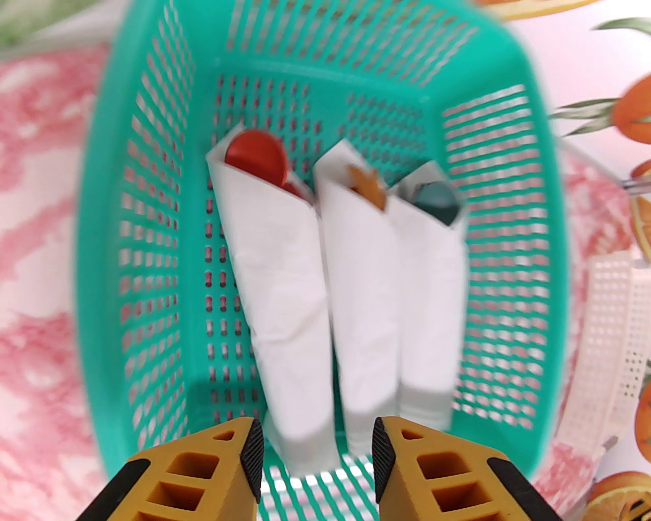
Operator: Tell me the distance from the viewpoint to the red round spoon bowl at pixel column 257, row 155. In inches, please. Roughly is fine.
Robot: 7 in
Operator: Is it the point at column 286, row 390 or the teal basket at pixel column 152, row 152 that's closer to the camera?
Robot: the teal basket at pixel column 152, row 152
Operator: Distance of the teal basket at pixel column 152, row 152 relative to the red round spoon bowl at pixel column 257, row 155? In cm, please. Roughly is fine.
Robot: 7 cm
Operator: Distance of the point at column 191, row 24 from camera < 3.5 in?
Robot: no
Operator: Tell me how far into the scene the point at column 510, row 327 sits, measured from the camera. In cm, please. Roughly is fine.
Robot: 21 cm
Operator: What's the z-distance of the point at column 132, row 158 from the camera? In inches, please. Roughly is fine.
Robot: 5 in
